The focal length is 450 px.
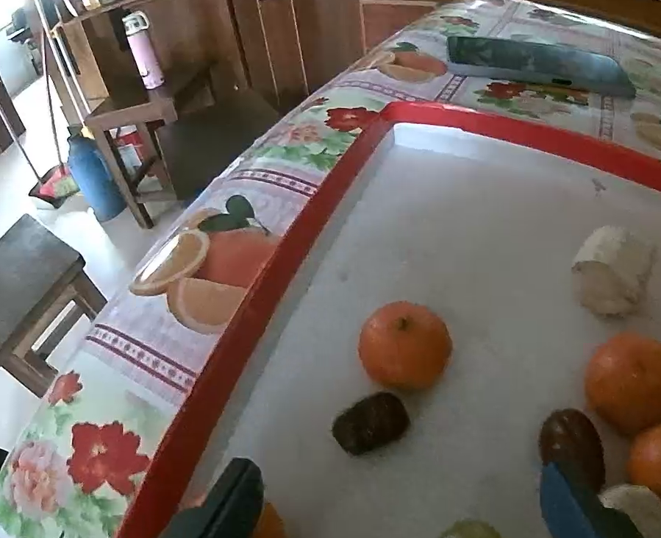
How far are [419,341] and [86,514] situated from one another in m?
0.150

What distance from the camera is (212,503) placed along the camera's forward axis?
3.40 inches

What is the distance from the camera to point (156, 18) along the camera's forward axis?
1.203m

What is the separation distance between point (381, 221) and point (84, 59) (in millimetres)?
1924

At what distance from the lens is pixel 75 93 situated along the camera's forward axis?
1650 mm

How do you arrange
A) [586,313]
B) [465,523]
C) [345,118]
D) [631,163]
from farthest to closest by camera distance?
[345,118]
[631,163]
[586,313]
[465,523]

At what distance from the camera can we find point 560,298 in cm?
17.9

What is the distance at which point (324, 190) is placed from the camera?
0.208 metres

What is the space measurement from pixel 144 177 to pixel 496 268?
1.622 metres

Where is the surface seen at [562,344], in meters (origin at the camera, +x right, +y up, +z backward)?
(0.094, -0.029, -0.163)

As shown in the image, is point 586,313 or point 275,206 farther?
point 275,206

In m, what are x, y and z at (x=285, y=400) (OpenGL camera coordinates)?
(-0.018, -0.049, -0.167)

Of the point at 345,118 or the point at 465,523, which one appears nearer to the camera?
the point at 465,523

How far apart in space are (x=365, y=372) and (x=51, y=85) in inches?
87.56

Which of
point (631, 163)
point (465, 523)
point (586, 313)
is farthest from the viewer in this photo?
point (631, 163)

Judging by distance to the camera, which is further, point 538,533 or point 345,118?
point 345,118

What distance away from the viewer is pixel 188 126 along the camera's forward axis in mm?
979

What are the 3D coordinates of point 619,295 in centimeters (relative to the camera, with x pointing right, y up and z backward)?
(11.2, -0.7, -15.0)

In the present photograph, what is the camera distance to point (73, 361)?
0.637 feet

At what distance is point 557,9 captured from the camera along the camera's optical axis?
45.3 cm

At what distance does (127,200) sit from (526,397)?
4.987 feet

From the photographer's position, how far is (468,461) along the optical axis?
139 millimetres
